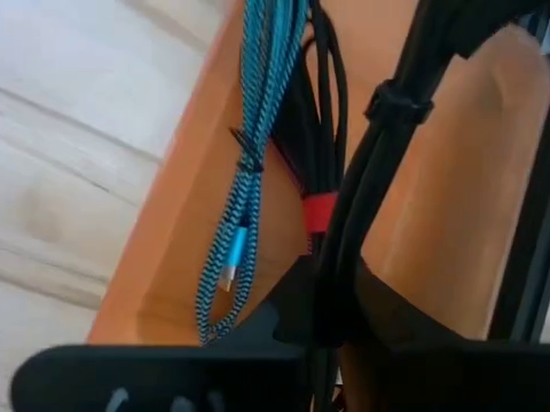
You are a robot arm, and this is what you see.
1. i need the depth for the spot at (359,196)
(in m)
Close to 0.080 metres.
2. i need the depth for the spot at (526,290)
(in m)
Close to 0.200 metres.
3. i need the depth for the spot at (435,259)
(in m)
Close to 0.167 metres.
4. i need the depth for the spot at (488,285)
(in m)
Close to 0.146 metres.
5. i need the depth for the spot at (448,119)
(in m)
Close to 0.181 metres.
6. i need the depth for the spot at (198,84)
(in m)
Close to 0.182 metres.
